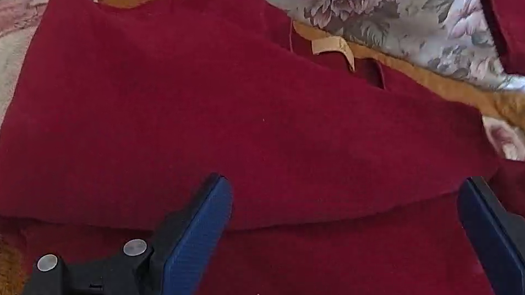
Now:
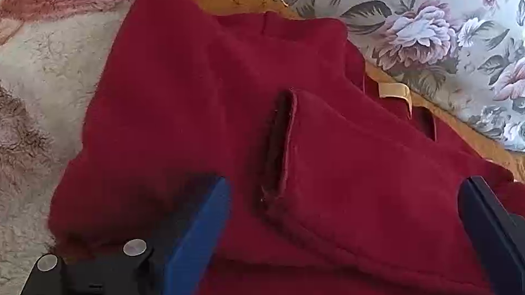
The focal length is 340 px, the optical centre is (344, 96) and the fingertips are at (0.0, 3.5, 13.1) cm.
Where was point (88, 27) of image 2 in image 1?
[12, 45]
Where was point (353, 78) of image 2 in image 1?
[280, 41]
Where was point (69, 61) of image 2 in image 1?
out of view
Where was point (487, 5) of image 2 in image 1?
out of view
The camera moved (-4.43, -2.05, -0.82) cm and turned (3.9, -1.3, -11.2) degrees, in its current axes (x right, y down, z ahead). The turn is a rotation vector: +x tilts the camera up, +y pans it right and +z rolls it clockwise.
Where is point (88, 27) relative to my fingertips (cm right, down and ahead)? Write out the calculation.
In image 1: (12, 45)
Lens distortion: too large to triangulate
Depth by eye ≈ 13.3 cm
Right of the camera ≈ -12.9 cm
Down from the camera ≈ -3.5 cm
From the fingertips = (right, down, depth) − fingertips = (-12.9, -3.5, 13.3) − (0.0, 3.5, 13.1) = (-12.9, -7.0, 0.2) cm
Would closing now pinch that exact spot? no
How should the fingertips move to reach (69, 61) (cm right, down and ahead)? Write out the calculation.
In image 1: out of view, so can't triangulate
Depth by eye ≈ 11.8 cm
Right of the camera ≈ -12.7 cm
Down from the camera ≈ -1.6 cm
From the fingertips = (right, down, depth) − fingertips = (-12.7, -1.6, 11.8) − (0.0, 3.5, 13.1) = (-12.7, -5.1, -1.3) cm
Would closing now pinch that exact spot? no
